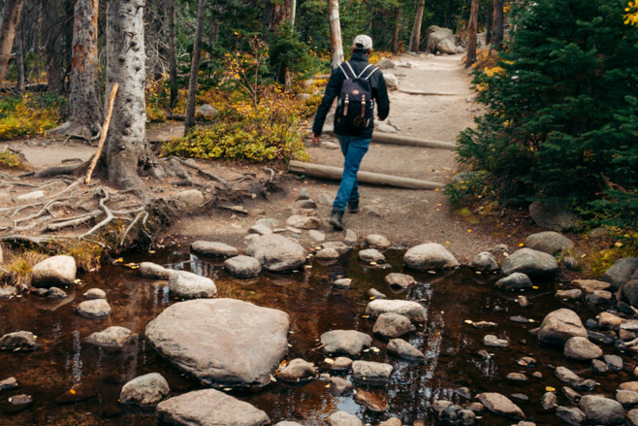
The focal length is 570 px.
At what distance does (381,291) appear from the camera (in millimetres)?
7037

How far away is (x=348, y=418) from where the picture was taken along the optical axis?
4.28 m

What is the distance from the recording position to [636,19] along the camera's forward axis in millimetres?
6984

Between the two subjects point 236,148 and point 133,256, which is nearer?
point 133,256

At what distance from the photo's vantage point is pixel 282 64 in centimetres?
1485

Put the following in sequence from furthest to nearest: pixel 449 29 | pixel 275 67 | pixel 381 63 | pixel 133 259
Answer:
pixel 449 29
pixel 381 63
pixel 275 67
pixel 133 259

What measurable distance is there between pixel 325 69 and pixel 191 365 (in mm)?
13299

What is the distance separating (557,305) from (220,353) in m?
4.21

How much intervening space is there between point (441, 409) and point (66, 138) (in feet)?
39.6

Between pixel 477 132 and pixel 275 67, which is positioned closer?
pixel 477 132

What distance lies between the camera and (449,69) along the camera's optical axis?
95.0 feet

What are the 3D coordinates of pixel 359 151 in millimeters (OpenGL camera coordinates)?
(577, 896, -8417)

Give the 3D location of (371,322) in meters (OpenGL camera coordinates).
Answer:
(0.55, -1.17, -6.08)

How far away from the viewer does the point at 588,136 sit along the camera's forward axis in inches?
317

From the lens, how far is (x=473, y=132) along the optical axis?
32.0ft

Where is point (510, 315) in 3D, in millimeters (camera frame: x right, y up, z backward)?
(2142, -1160, -6539)

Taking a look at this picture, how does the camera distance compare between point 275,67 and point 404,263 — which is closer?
point 404,263

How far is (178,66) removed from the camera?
1383cm

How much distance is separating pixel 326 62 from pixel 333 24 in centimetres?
532

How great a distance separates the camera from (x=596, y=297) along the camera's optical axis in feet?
22.9

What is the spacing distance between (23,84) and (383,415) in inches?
790

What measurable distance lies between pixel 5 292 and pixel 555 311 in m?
6.13

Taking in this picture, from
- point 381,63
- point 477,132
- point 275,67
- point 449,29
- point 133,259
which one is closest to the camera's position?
point 133,259
